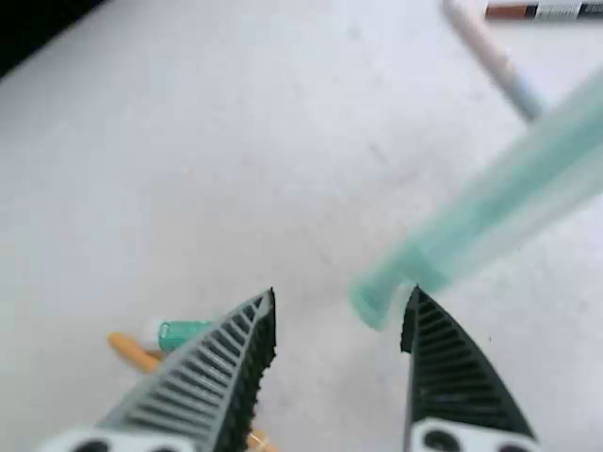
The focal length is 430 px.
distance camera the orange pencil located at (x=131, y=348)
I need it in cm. 28.1 centimeters
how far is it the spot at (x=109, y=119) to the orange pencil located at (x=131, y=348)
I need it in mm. 157 millimeters
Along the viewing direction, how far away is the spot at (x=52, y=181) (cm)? 30.0 centimeters
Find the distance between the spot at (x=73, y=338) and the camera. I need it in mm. 290 millimeters
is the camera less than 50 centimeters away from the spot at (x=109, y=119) yep
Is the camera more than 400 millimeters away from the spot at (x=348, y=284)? nope
